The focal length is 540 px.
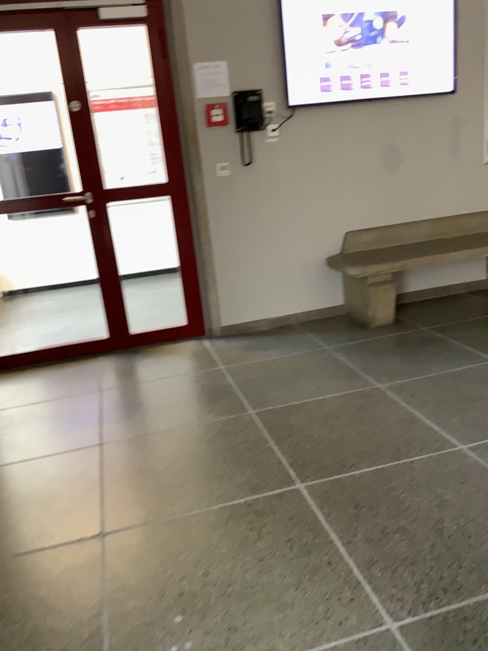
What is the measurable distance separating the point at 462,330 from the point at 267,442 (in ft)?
5.78

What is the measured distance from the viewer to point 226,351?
360 centimetres

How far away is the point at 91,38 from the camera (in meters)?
3.31

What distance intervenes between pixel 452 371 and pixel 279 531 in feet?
4.99

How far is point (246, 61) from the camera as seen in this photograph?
3527mm

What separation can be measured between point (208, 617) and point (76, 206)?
274 cm

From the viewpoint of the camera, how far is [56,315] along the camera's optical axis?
3.72 m

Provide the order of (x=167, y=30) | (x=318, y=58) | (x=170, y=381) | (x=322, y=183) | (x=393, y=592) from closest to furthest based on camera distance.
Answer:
(x=393, y=592), (x=170, y=381), (x=167, y=30), (x=318, y=58), (x=322, y=183)

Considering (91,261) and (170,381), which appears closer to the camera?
(170,381)

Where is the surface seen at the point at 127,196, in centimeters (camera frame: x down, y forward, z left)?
(-81, 360, 77)

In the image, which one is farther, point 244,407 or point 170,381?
point 170,381

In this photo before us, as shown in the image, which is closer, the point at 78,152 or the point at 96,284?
the point at 78,152

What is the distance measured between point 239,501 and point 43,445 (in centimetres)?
108

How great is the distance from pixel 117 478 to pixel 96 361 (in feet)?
5.11

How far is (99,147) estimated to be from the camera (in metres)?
3.50

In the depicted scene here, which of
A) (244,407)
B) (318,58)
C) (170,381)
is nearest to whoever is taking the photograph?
(244,407)

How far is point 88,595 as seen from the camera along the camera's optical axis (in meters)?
1.60

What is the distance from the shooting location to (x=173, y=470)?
2.21 m

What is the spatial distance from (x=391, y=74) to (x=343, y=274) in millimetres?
1413

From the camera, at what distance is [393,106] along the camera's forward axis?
385 centimetres

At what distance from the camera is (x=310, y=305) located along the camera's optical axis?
407cm

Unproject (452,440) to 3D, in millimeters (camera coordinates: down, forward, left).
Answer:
(497, 2223, -857)

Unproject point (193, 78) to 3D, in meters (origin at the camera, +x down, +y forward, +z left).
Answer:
(-1.53, 3.48, 0.32)
